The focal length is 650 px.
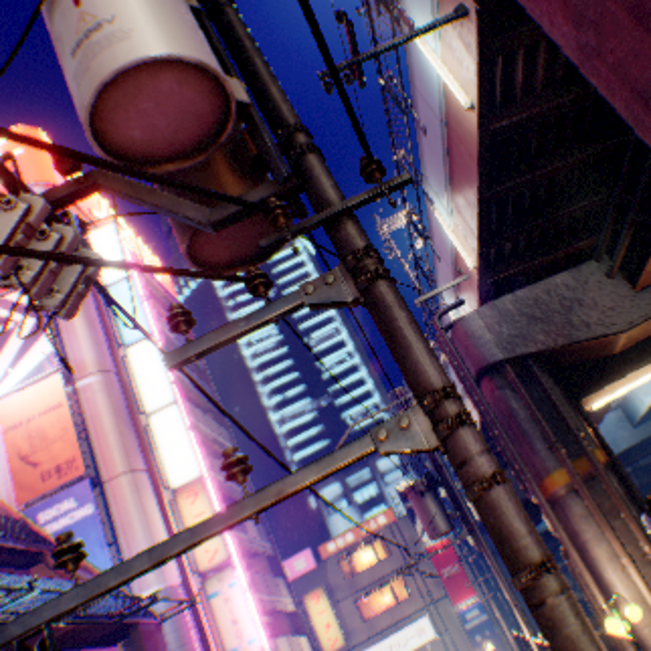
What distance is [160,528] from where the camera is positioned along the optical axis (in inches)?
976

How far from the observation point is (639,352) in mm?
15527

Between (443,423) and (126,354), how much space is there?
92.2 feet

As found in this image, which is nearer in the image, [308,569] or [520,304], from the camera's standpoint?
[520,304]

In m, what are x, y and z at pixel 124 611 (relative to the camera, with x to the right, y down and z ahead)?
(-5.06, 7.37, 17.88)

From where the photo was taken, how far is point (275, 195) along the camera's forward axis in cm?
398

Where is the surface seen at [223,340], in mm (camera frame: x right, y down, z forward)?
(-535, 75, 3657)

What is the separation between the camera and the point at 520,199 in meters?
12.8

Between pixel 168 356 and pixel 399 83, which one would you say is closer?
pixel 168 356

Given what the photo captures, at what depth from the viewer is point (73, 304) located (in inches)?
172

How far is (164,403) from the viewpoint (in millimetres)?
28194

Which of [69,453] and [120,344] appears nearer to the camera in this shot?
[69,453]

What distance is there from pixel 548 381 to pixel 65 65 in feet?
43.9

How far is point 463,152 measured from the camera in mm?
11041

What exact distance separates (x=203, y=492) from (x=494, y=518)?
24572mm

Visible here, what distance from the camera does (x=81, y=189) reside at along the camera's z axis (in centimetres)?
431

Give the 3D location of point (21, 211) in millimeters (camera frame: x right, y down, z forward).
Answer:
(-1670, -650, 3866)

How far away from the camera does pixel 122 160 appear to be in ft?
12.4

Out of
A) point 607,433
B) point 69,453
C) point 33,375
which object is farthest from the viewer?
point 607,433

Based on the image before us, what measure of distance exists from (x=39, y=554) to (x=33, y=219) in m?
18.3

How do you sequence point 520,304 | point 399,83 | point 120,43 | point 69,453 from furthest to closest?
point 69,453
point 520,304
point 399,83
point 120,43

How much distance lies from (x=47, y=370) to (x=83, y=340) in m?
1.99

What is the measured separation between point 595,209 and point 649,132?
10.3m
